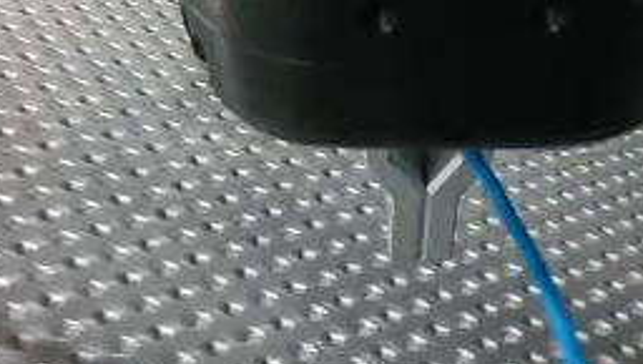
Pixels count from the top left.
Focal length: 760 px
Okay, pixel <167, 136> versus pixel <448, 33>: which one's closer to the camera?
pixel <448, 33>

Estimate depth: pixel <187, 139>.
14.6 inches

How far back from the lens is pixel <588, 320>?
12.9 inches

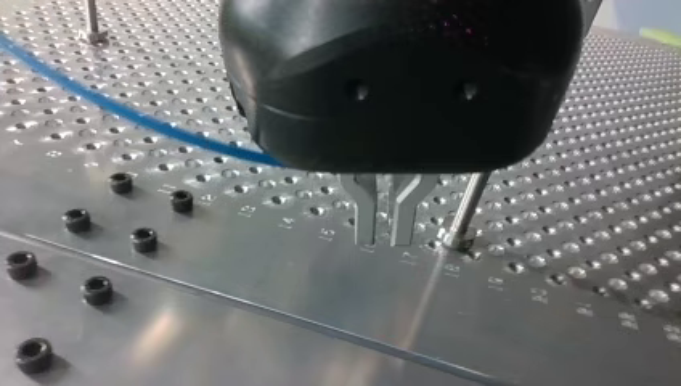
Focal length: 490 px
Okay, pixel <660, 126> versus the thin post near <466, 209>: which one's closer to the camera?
the thin post near <466, 209>

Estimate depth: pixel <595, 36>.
26.7 inches

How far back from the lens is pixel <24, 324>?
6.5 inches

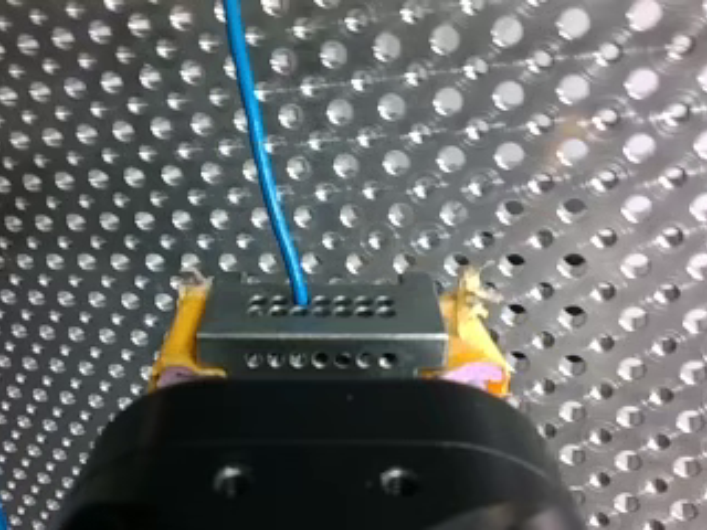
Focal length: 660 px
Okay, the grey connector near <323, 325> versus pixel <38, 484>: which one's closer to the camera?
the grey connector near <323, 325>

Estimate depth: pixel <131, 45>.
10.6 inches

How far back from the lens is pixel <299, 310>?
4.8 inches

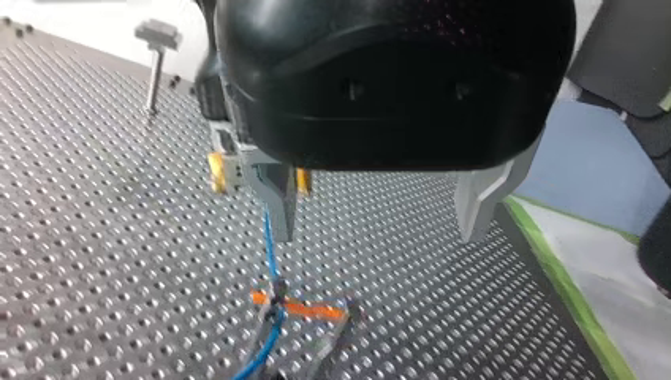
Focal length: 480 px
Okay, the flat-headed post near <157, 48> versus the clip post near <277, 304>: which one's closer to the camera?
the clip post

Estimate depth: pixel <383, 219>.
23.8 inches

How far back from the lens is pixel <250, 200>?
20.9 inches

